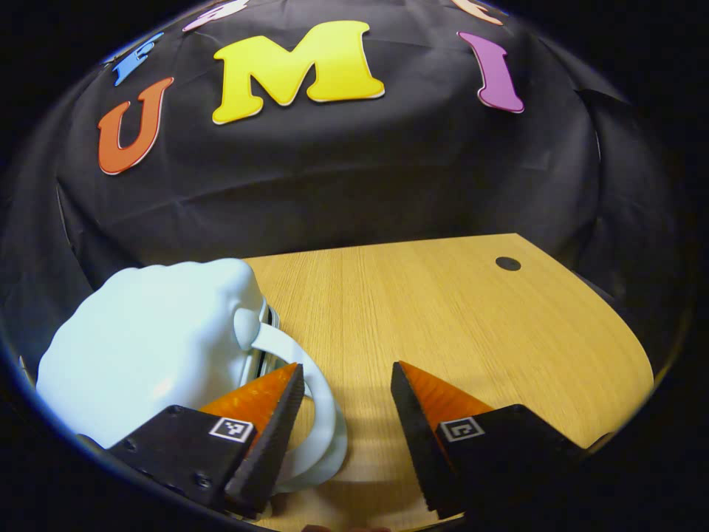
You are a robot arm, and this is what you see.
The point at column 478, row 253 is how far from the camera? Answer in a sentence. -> The distance between the lens and the point at column 478, row 253 is 42.4 cm.
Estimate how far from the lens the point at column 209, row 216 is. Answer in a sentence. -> The estimated depth of the point at column 209, row 216 from the camera is 44.1 cm.
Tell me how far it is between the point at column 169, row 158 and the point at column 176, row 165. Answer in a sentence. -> Measured in 3D, the distance from the point at column 169, row 158 to the point at column 176, row 165 is 3.4 cm.
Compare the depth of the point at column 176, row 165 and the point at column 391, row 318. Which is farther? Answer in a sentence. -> Checking the point at column 176, row 165 against the point at column 391, row 318, the farther from the camera turns out to be the point at column 176, row 165.
